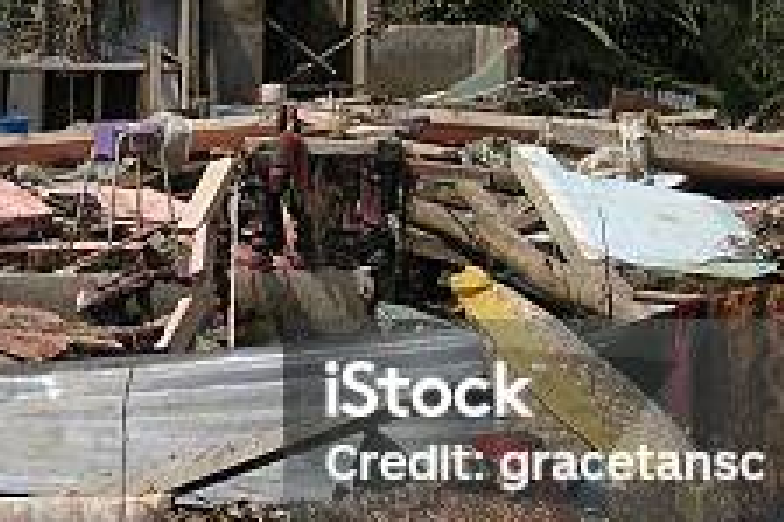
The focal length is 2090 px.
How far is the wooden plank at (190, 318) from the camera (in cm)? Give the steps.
Opposite edges: (206, 283), (171, 354)
True span ≈ 32.2 cm
Span in the image = sqrt((206 - 171)^2 + (354 - 283)^2) = 79 px
Depth = focal length * true span / span in the image = 2090 * 32.2 / 79 = 851.9 cm
